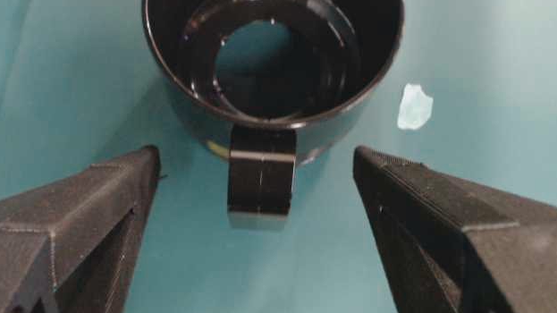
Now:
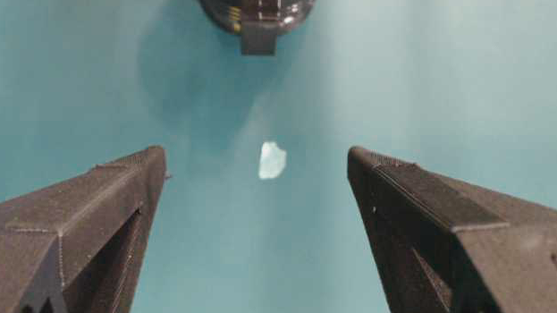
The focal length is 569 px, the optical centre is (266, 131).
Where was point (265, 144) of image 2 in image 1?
[408, 86]
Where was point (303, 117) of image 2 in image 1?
[457, 59]
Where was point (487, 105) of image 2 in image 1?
out of view
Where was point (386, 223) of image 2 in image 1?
on the gripper
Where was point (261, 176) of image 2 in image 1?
[400, 126]
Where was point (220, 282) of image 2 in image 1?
[338, 250]
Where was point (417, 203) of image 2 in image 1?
on the gripper
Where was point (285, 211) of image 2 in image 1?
hidden
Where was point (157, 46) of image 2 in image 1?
out of view
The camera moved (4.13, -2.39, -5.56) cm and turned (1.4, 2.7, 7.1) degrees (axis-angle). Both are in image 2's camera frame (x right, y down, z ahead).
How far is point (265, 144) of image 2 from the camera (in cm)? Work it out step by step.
Same point in image 1: (408, 86)
Lens distortion: small
With the camera's turn undone = (408, 86) rotated by (-1.4, -2.7, -7.1) degrees = (374, 85)
Shift in x = 374 − 265 = 109 px
Pixels from centre = 374 − 266 = 108 px
Depth = (focal length × move right − pixels from centre × move ahead) / shift = (569 × 4.13 − 108 × (-5.56)) / 109 = (2349.97 − (-600.48)) / 109 = 2950.45 / 109 = 27.1 cm
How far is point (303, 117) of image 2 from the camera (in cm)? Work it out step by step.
Same point in image 1: (457, 59)
Lens distortion: small
With the camera's turn undone = (457, 59) rotated by (-1.4, -2.7, -7.1) degrees = (418, 53)
Shift in x = 418 − 303 = 115 px
Pixels from centre = 418 − 266 = 152 px
Depth = (focal length × move right − pixels from centre × move ahead) / shift = (569 × 4.13 − 152 × (-5.56)) / 115 = (2349.97 − (-845.12)) / 115 = 3195.09 / 115 = 27.8 cm
